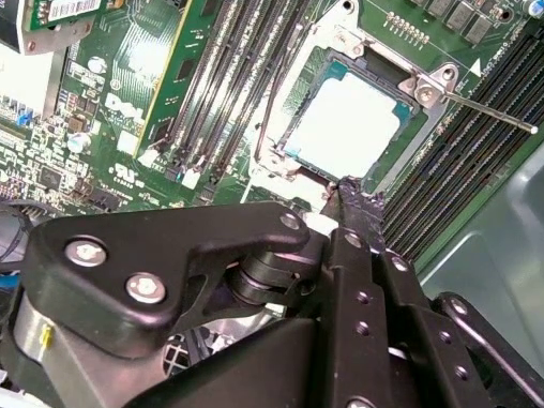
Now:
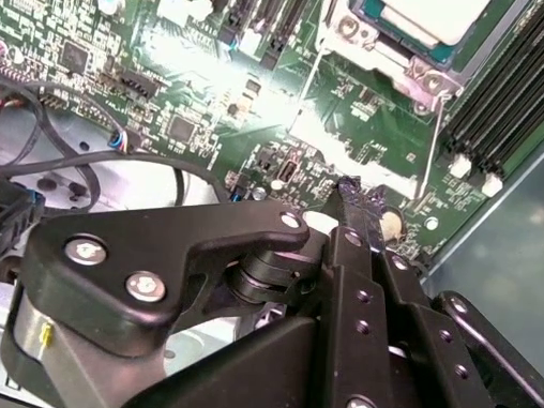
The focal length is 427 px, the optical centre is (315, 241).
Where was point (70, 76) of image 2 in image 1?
[47, 191]
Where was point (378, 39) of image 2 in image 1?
[299, 171]
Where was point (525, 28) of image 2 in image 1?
[421, 162]
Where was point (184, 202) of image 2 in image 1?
hidden
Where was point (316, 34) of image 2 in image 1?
[248, 165]
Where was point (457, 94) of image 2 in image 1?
hidden
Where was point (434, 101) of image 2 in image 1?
hidden
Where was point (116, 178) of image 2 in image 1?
hidden
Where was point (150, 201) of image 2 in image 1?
hidden
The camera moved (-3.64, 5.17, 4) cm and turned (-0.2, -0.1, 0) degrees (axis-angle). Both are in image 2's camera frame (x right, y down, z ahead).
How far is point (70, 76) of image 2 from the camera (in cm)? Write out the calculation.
Match in image 1: (47, 191)
Lens distortion: small
Without the rotation = (47, 191) rotated by (0.2, 0.1, 0) degrees = (48, 190)
Shift in y = 190 - 76 = 114 px
Pixels from centre = 190 - 241 = -51 px
Depth = (focal length × move down - pixels from centre × move ahead) / shift = (427 × 5.17 - (-51) × 4) / 114 = (2207.59 - (-204)) / 114 = 2411.59 / 114 = 21.2 cm
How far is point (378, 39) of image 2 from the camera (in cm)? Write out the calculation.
Match in image 1: (299, 171)
Lens distortion: small
Without the rotation = (299, 171) rotated by (0.2, 0.1, 0) degrees = (300, 169)
Shift in y = 169 - 39 = 130 px
Pixels from centre = 169 - 241 = -72 px
Depth = (focal length × move down - pixels from centre × move ahead) / shift = (427 × 5.17 - (-72) × 4) / 130 = (2207.59 - (-288)) / 130 = 2495.59 / 130 = 19.2 cm
